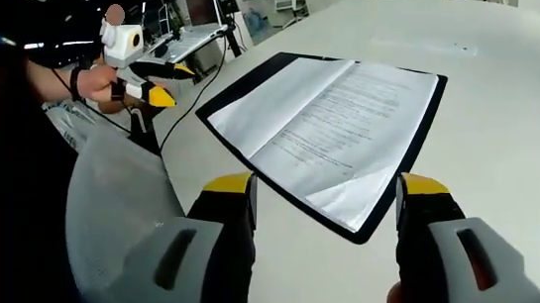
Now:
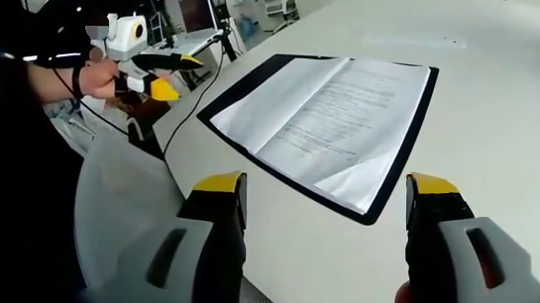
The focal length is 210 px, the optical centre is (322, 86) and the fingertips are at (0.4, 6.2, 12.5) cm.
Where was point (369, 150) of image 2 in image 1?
[367, 165]
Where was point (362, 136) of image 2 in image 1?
[361, 147]
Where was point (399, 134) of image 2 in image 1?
[401, 147]
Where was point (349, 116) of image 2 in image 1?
[349, 125]
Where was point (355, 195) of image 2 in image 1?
[347, 212]
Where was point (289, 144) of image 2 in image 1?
[284, 151]
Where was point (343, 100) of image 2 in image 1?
[344, 107]
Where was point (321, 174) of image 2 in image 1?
[314, 187]
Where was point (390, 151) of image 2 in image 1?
[390, 166]
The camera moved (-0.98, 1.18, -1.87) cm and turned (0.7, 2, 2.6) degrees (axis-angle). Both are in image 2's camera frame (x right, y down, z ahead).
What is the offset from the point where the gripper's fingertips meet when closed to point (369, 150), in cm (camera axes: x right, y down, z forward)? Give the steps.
Match in image 1: (367, 165)
Lens distortion: too large to triangulate
Depth ≈ 25.1 cm
Right of the camera ≈ 6.0 cm
Down from the camera ≈ 8.1 cm
Offset = (right, down, depth) - fingertips = (6.0, 8.1, 25.1) - (0.4, 6.2, 12.5) = (5.6, 1.9, 12.6) cm
Between the fingers? no
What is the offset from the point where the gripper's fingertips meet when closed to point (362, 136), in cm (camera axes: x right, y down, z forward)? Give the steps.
Match in image 1: (361, 147)
Lens distortion: too large to triangulate
Depth ≈ 27.7 cm
Right of the camera ≈ 5.4 cm
Down from the camera ≈ 6.8 cm
Offset = (right, down, depth) - fingertips = (5.4, 6.8, 27.7) - (0.4, 6.2, 12.5) = (5.0, 0.6, 15.2) cm
Between the fingers? no
